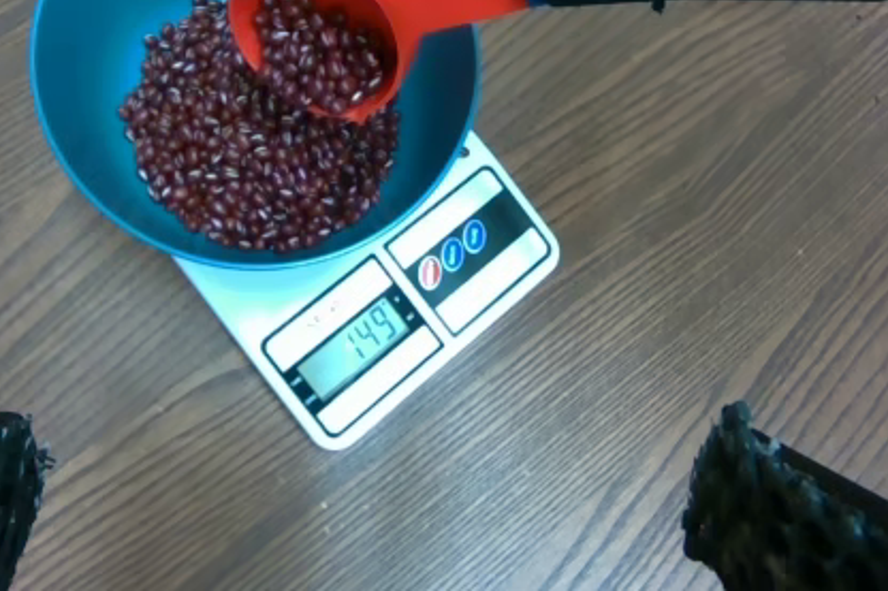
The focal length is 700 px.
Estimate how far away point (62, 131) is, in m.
0.25
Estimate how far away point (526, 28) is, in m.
0.39
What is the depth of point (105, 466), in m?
0.31
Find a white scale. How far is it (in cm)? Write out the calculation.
Pixel: (355, 323)
Opposite edges: (252, 362), (505, 172)
Apparent size = sqrt((505 - 252)^2 + (362 - 172)^2) = 316 px
Real size ≈ 15.2 cm
Distance = focal length * real size / apparent size = 700 * 15.2 / 316 = 33.7 cm
